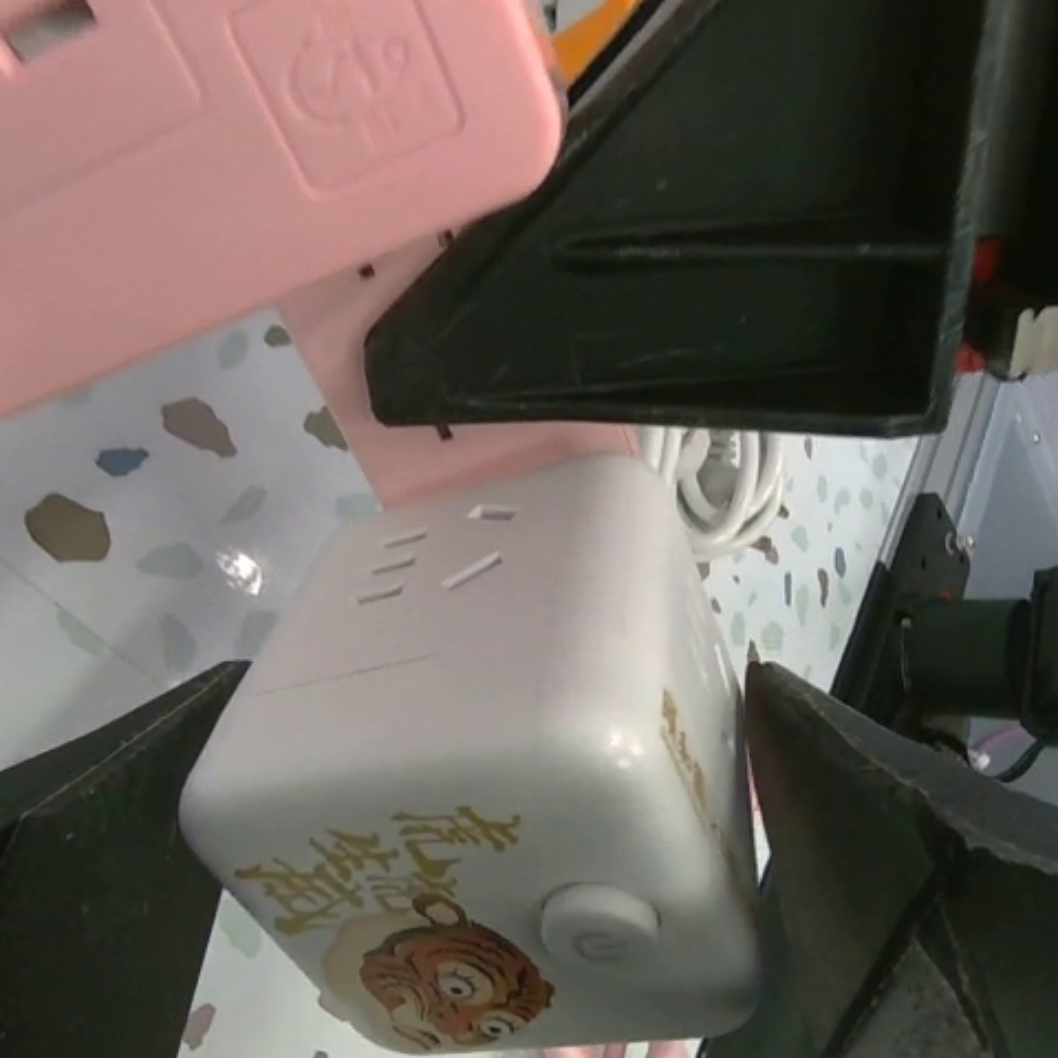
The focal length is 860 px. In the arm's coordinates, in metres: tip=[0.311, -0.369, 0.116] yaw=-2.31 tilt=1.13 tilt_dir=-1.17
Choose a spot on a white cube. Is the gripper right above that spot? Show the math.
White cube: pixel (490, 750)
Where the gripper would land: (499, 677)
Error right in the image ≈ -0.043 m
Error up in the image ≈ -0.004 m
Image right, in the arm's axes = (cos(yaw), sin(yaw)) = (cos(-2.31), sin(-2.31)) = (-0.674, -0.739)
Image up, in the arm's axes = (-sin(yaw), cos(yaw)) = (0.739, -0.674)
Move = error right * image right + error up * image up = -0.043 * (-0.674, -0.739) + (-0.004) * (0.739, -0.674) = (0.026, 0.034) m
New position = tip + move = (0.311, -0.369) + (0.026, 0.034) = (0.337, -0.335) m
Distance to move = sqrt(0.026^2 + 0.034^2) = 0.043 m
Lined up (within 0.02 m)? 0.043 >= 0.02, so no
